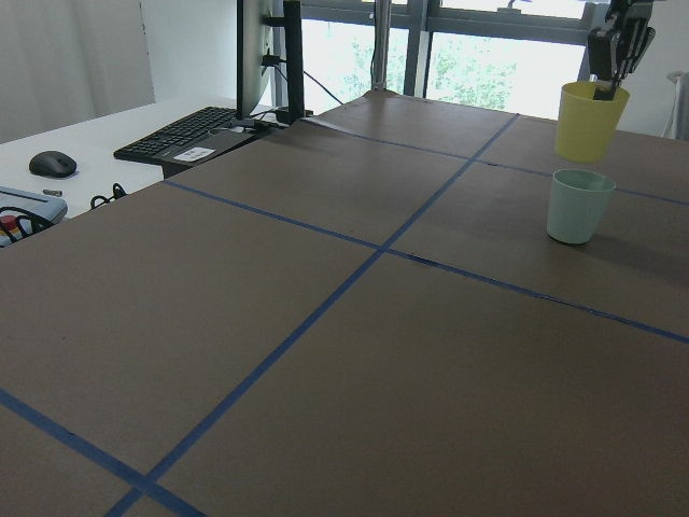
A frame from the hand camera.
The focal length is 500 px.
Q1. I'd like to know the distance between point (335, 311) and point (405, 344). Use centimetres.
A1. 8 centimeters

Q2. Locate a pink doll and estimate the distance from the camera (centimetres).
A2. can't see any pink doll

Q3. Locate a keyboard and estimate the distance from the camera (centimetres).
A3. (182, 135), 121 centimeters

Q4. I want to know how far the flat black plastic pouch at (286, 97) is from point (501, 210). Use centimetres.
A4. can't see any flat black plastic pouch

